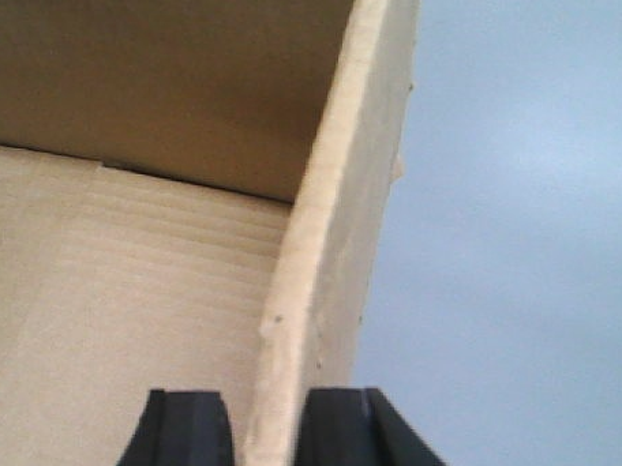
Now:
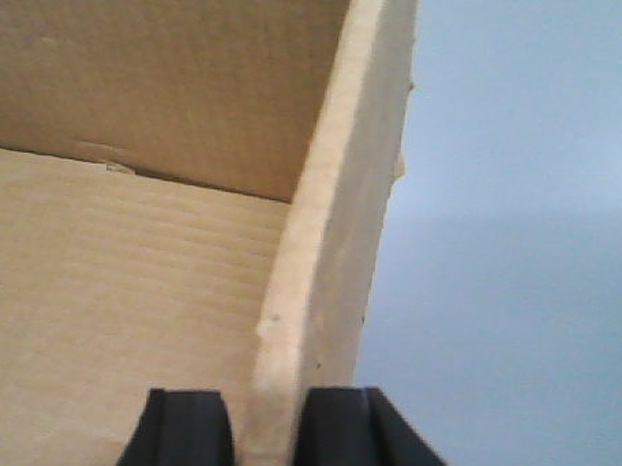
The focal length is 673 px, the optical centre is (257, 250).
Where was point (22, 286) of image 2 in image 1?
[12, 285]
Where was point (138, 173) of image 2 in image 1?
[135, 171]
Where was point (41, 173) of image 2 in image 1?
[32, 169]
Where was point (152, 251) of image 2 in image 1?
[144, 249]
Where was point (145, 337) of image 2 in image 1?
[137, 337]
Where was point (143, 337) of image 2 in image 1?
[135, 337]
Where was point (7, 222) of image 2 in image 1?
out of view
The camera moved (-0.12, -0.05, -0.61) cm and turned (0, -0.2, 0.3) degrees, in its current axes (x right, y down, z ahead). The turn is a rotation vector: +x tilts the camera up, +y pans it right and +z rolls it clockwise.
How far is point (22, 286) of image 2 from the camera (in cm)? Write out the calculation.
Match in image 1: (12, 285)
Lens distortion: small
Without the rotation = (12, 285) rotated by (0, 0.2, -0.3) degrees = (15, 286)
Shift in x = 15 - 22 = -7 px, too small to triangulate
Depth ~ 32.9 cm
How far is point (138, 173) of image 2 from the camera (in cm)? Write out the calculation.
Match in image 1: (135, 171)
Lens distortion: small
Without the rotation = (135, 171) rotated by (0, 0.2, -0.3) degrees = (137, 172)
Shift in x = 137 - 138 = -1 px, too small to triangulate
Depth ~ 35.1 cm
